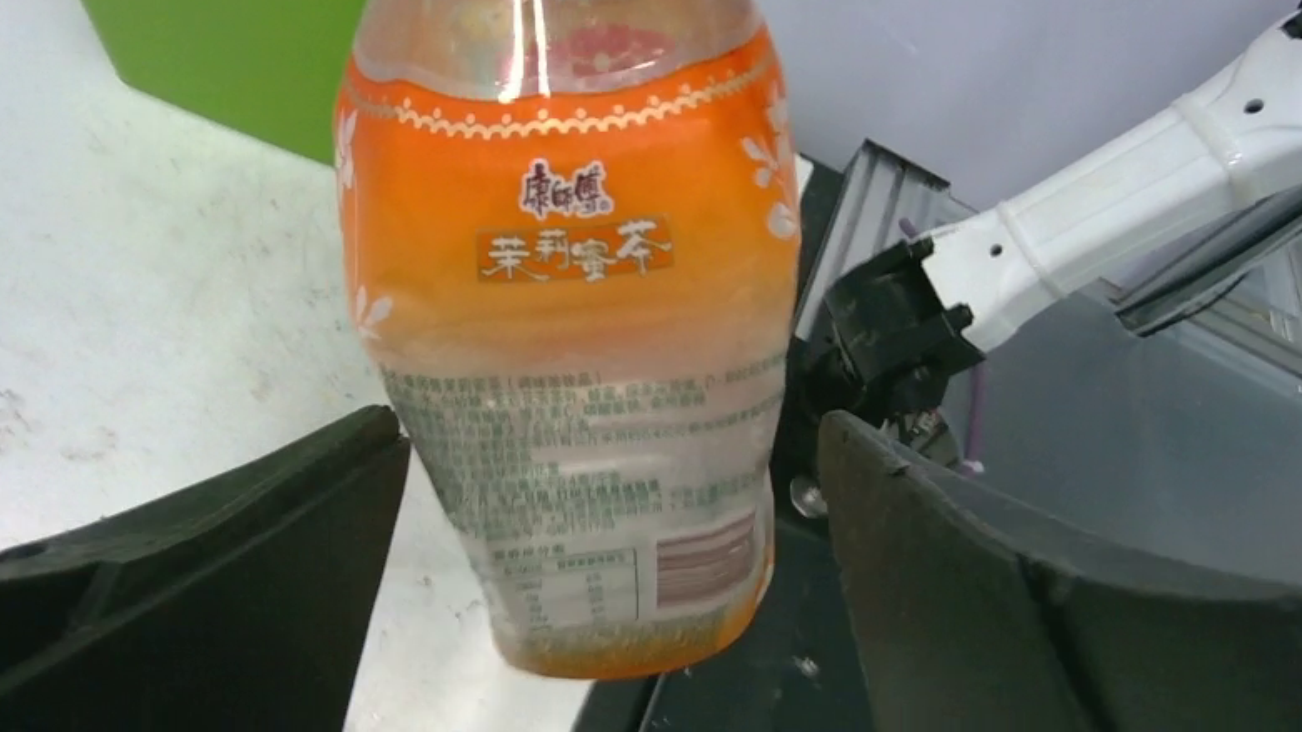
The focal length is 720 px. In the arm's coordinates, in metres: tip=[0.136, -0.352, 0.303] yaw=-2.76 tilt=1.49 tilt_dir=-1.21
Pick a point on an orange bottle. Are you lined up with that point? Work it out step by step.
Orange bottle: at (569, 180)
Spot straight below the gripper: (606, 422)
Error right in the picture: about -0.019 m
Error up in the picture: about -0.001 m
Picture right, in the arm's axes = (cos(yaw), sin(yaw)) = (cos(-2.76), sin(-2.76)) = (-0.928, -0.372)
Picture up, in the arm's axes = (-sin(yaw), cos(yaw)) = (0.372, -0.928)
Move = error right * picture right + error up * picture up = -0.019 * (-0.928, -0.372) + (-0.001) * (0.372, -0.928) = (0.017, 0.008) m
New position = tip + move = (0.136, -0.352) + (0.017, 0.008) = (0.153, -0.344) m
Distance to move = sqrt(0.017^2 + 0.008^2) = 0.019 m
Lined up (within 0.02 m)? 0.019 < 0.02, so yes
